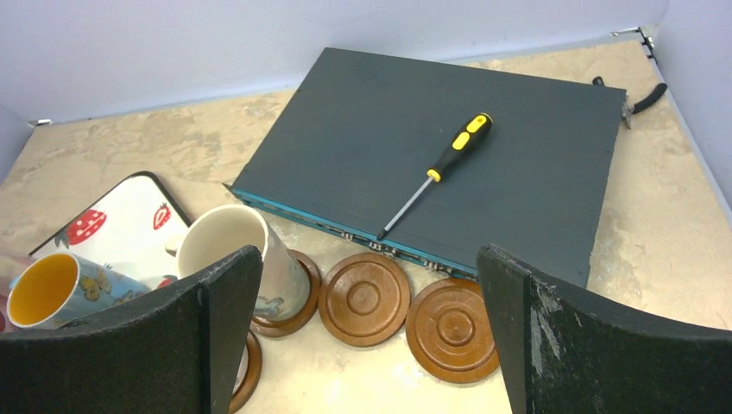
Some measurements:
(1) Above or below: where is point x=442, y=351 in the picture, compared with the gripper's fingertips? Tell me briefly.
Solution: In the picture, point x=442, y=351 is below the gripper's fingertips.
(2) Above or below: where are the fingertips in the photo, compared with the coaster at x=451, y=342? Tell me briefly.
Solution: The fingertips appear above the coaster at x=451, y=342 in the photo.
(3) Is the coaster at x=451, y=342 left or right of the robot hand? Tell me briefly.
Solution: The coaster at x=451, y=342? right.
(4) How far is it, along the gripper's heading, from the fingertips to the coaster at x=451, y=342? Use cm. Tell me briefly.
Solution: Around 6 centimetres to go.
